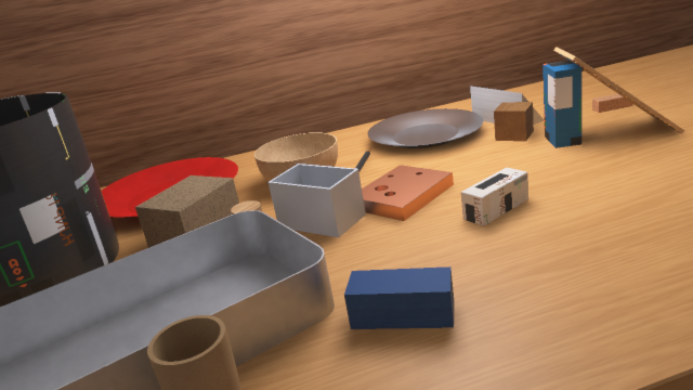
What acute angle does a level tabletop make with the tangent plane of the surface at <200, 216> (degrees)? 90°
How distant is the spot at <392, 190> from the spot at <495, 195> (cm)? 14.4 cm
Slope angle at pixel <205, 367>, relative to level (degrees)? 89°
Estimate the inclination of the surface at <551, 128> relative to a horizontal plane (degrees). 90°
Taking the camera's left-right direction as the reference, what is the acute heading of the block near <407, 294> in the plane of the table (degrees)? 10°
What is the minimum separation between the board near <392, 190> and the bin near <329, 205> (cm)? 0.5 cm
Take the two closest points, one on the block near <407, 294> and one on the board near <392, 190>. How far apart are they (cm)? 17.2 cm
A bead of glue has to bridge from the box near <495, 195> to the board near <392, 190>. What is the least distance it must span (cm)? 6.5 cm
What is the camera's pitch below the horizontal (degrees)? 23°
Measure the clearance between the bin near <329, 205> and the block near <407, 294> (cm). 14.6 cm
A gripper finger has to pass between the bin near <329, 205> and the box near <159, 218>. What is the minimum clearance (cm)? 6.6 cm
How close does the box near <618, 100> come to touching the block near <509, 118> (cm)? 12.7 cm
